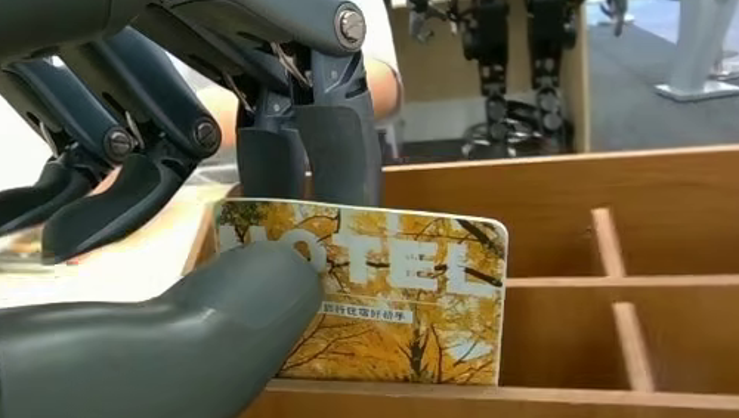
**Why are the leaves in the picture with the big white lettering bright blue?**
The leaves in that picture aren't blue; they are yellow and golden.

**What's the distance from my viewpoint to pixel (x=683, y=170)?**
15.6 cm.

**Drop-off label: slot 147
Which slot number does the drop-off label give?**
The drop-off label gives slot 147.

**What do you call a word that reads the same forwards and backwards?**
A palindrome

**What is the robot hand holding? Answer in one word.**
Card

**How far is pixel (x=597, y=318) from me, looking through this camera?**
14.3 cm.

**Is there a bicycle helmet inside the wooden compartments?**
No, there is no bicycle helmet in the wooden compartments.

**How far back from the lens is the box seen at (x=713, y=191)?**
15.6 cm.

